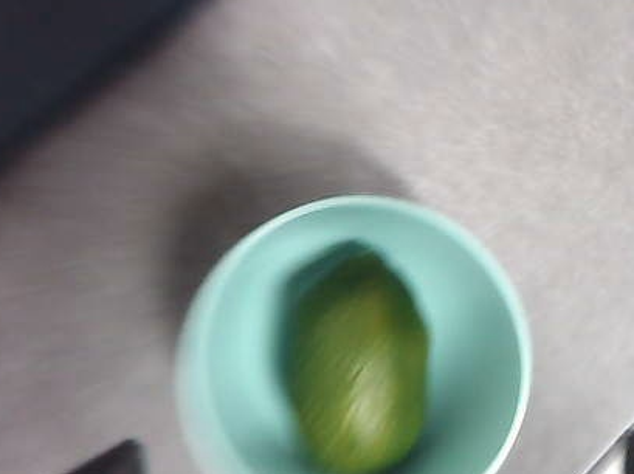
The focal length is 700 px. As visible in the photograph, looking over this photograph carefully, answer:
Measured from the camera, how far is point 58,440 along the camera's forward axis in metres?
0.28

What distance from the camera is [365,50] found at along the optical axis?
0.31 m

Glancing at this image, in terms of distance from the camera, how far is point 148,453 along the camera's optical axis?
0.29 m

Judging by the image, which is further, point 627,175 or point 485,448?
point 627,175

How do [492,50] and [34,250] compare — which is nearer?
[34,250]

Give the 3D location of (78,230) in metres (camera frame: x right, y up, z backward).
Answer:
(-0.094, 0.002, -0.292)

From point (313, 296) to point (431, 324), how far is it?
0.183ft

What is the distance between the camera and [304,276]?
274 millimetres

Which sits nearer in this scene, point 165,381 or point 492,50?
point 165,381

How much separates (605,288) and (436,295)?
90mm

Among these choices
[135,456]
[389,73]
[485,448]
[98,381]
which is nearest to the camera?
[135,456]

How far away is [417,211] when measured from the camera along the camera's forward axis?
0.25m

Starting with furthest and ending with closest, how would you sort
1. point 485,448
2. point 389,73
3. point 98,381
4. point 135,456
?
point 389,73 > point 98,381 > point 485,448 > point 135,456

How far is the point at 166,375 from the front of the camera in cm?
29.1

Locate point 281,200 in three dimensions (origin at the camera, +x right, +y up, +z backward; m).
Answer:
(-0.015, 0.015, -0.302)

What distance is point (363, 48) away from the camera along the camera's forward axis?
31.1 centimetres

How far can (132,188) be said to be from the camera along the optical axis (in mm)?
296

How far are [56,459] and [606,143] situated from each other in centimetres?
27.2

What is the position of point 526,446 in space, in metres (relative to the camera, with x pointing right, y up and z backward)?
(0.093, -0.094, -0.302)

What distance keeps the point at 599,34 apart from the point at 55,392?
0.927ft

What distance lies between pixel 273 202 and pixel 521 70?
0.418 feet

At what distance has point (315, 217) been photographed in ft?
0.85

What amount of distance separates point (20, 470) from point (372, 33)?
0.752 ft
